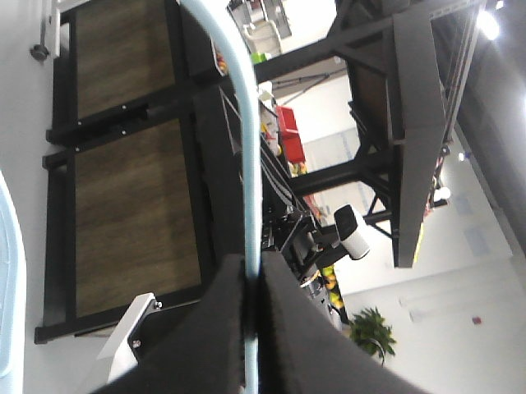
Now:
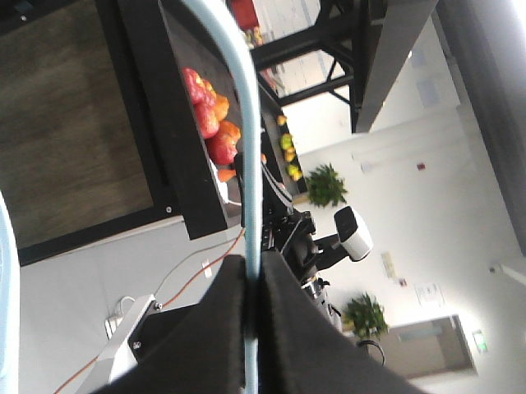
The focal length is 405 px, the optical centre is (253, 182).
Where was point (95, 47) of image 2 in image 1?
[174, 154]
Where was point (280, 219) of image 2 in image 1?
moved
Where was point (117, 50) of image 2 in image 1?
[190, 156]
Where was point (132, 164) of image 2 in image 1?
[188, 246]
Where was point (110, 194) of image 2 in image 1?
[165, 271]
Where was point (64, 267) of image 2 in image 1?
hidden
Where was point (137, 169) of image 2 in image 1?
[192, 251]
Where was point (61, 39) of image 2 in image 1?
[149, 148]
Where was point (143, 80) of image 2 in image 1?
[207, 178]
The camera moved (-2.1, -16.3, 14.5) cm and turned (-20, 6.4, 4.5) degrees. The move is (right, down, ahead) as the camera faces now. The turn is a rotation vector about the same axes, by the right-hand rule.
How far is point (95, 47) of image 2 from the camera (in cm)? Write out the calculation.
Match in image 1: (174, 154)
Lens distortion: small
Corrected for the turn = (174, 154) rotated by (20, -6.4, -4.5) degrees = (108, 8)
Disparity in y = 8 - 47 = -39 px
Pixels from centre = 8 - 182 = -174 px
Depth = (focal length · move down - pixels from centre · move ahead) / disparity = (405 · (-16.3) - (-174) · 14.5) / (-39) = (-6601.5 - (-2523)) / (-39) = -4078.5 / (-39) = 104.6 cm
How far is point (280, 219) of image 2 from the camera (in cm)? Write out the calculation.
Match in image 1: it moved, so can't triangulate
Depth ≈ 42.9 cm
